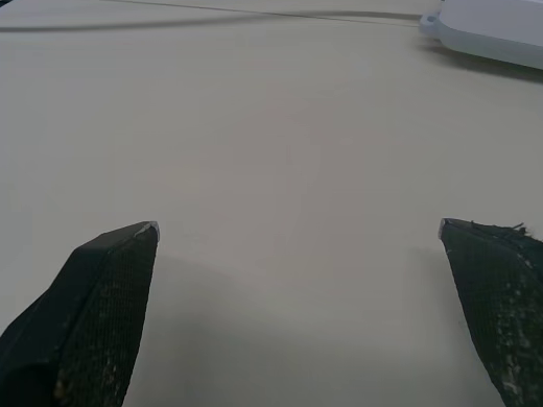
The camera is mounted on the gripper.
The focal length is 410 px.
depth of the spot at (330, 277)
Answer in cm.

11.1 cm

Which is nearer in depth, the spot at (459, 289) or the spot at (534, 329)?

the spot at (534, 329)

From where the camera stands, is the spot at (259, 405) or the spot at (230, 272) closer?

the spot at (259, 405)

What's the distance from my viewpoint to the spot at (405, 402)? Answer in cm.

8.7 cm

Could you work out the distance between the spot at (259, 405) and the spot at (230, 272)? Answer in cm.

3.5 cm

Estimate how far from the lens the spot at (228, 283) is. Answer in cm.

10.9 cm

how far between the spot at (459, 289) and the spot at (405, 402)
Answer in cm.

2.7 cm

